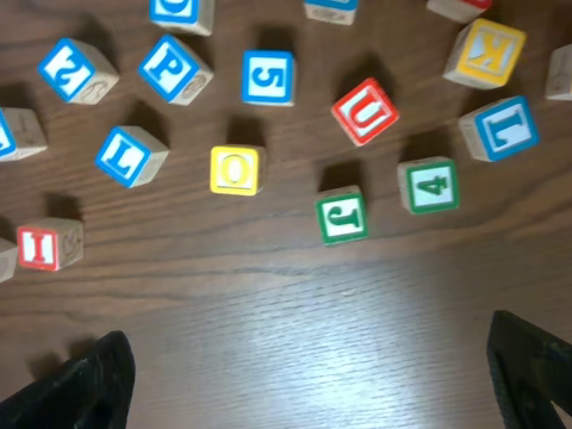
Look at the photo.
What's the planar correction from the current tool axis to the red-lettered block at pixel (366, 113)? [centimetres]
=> right 4.1 cm / up 2.8 cm
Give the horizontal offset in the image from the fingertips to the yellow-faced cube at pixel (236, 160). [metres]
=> left 0.040 m
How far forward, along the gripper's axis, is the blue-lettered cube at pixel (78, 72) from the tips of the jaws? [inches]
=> 7.4 in
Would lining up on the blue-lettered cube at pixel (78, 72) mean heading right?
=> no
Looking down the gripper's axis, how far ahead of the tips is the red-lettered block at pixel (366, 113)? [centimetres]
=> 16.6 cm
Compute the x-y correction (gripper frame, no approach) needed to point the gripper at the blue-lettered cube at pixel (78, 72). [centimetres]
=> left 14.1 cm / up 5.1 cm
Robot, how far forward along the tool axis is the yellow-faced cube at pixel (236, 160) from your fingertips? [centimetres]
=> 16.6 cm
